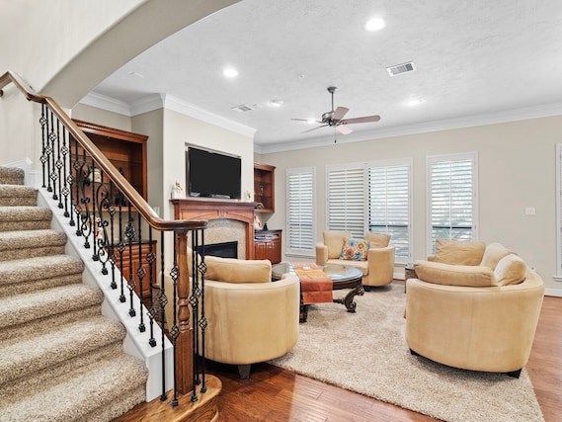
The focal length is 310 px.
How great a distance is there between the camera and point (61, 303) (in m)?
1.96

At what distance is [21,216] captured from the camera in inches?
96.9

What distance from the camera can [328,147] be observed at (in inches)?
280

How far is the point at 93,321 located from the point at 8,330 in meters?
0.43

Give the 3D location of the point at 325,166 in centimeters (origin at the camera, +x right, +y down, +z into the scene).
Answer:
(104, -104, 714)

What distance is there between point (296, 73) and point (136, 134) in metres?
2.57

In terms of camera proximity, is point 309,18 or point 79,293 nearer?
point 79,293

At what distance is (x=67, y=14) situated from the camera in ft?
8.79

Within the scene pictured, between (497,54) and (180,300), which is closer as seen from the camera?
(180,300)

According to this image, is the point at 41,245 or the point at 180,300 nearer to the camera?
the point at 180,300

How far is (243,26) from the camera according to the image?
9.41 feet

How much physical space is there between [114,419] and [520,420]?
2458mm

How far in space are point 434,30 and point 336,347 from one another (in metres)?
3.19

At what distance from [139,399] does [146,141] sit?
395 centimetres

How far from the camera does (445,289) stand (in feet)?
8.06

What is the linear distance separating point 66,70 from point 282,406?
3.34 m

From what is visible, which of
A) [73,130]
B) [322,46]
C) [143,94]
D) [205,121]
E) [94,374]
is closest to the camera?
[94,374]

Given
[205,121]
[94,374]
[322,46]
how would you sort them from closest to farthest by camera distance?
[94,374] < [322,46] < [205,121]

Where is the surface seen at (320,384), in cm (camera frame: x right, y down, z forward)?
(31, 135, 237)

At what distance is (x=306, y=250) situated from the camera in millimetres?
7346

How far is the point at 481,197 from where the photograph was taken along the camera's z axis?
17.9ft

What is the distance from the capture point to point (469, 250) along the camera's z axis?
4.42 m

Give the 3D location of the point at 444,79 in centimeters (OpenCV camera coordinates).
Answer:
(215, -172, 403)
